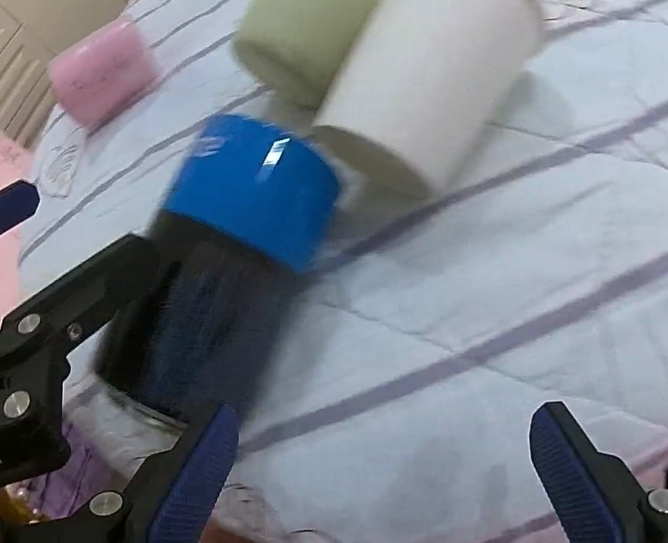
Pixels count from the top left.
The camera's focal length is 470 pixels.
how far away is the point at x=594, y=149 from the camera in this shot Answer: 16.6 cm
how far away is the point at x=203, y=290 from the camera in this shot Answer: 15.1 cm
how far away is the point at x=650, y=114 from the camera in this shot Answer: 16.1 cm
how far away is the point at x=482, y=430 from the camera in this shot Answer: 14.8 cm
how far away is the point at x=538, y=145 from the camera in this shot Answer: 17.8 cm
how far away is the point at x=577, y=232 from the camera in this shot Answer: 15.8 cm
